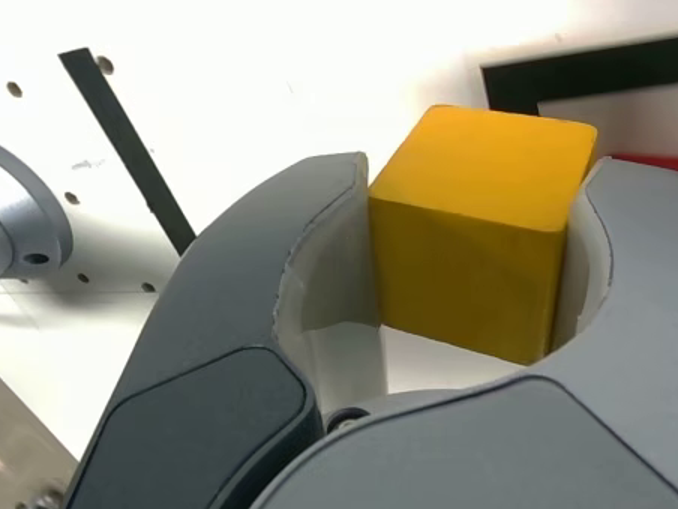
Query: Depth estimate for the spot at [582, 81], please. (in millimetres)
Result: 199mm
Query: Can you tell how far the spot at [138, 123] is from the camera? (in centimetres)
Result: 28.4cm
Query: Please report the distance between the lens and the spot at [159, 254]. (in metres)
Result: 0.346m
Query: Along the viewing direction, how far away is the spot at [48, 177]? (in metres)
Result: 0.334m
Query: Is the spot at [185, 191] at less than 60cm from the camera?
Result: Yes
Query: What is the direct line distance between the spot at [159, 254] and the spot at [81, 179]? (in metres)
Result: 0.059m
